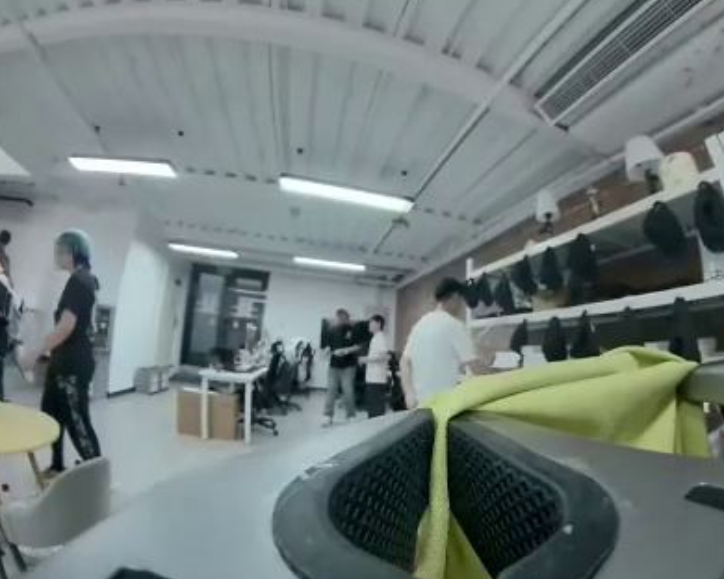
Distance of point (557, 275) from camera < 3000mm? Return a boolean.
true
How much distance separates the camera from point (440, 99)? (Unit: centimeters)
Roughly 167.2cm.
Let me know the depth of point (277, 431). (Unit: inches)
Depth: 133.0in.
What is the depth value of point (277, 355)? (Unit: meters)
It's 3.525m away.
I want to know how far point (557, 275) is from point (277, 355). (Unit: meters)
They're about 3.209m apart.
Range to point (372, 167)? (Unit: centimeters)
Approximately 261.8cm.
